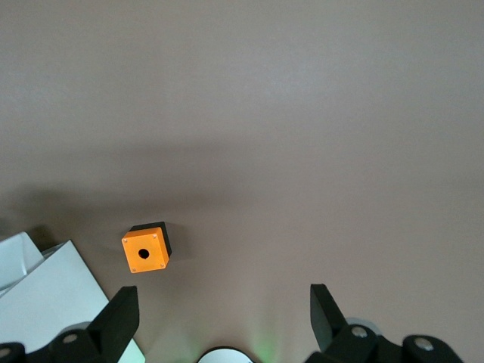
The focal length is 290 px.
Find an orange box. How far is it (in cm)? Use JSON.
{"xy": [147, 247], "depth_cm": 57.3}
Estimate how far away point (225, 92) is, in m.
0.558
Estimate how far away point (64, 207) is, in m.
0.612
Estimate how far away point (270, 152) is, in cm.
59.0
